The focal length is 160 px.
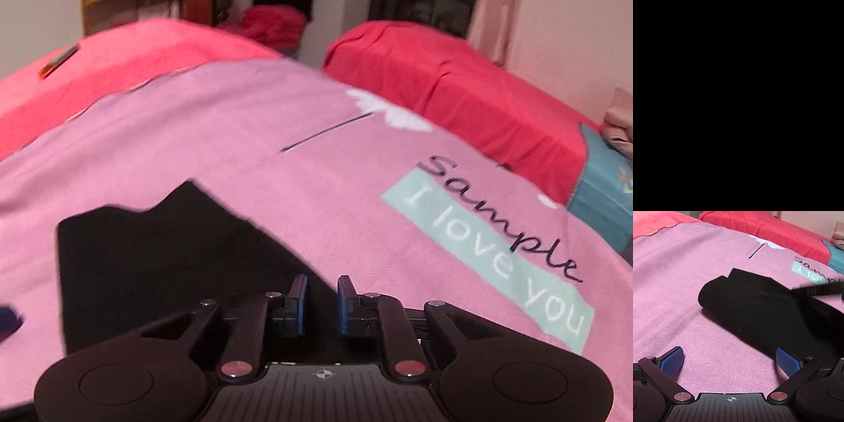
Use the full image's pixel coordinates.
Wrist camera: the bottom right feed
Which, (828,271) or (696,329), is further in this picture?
(828,271)

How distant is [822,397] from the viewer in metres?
0.052

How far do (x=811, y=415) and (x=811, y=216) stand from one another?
1.543 meters

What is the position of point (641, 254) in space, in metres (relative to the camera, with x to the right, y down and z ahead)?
(-0.173, -0.111, 0.241)

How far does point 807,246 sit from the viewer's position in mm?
750

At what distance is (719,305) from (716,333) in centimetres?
3.1

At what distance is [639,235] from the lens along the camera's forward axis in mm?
265

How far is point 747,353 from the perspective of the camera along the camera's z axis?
0.556 ft

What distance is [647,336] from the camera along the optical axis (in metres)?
0.154

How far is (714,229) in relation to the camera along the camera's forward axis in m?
0.389

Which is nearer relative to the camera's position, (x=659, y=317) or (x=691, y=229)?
(x=659, y=317)

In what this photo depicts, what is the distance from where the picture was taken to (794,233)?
0.842 m

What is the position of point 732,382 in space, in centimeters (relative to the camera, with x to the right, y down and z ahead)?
(-0.5, 6.0, 14.2)

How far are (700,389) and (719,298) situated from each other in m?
0.103

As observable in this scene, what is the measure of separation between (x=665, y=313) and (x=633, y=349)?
63 mm

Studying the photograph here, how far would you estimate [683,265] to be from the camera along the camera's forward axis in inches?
10.35

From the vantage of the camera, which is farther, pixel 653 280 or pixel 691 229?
pixel 691 229
